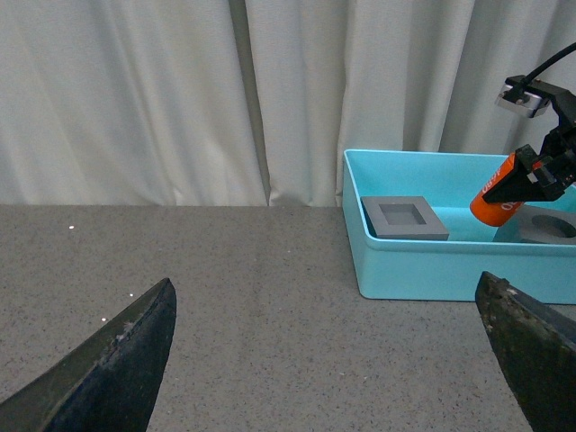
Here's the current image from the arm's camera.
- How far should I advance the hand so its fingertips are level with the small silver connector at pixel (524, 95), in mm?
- 301 mm
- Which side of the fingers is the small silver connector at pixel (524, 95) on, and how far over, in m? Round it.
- Right 0.23 m
